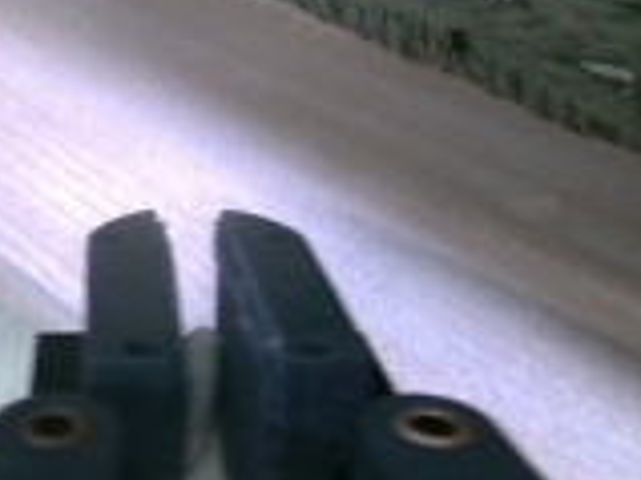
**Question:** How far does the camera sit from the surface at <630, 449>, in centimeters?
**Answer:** 10.3 centimeters.

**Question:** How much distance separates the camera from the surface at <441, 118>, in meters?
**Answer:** About 0.124 meters from the camera.

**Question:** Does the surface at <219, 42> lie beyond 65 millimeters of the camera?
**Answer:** Yes.

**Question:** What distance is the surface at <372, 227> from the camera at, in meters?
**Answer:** I'd estimate 0.119 meters.

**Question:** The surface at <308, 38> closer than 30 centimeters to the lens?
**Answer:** Yes.

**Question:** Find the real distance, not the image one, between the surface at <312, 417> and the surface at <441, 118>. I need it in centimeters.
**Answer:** Looks like 6.0 centimeters.

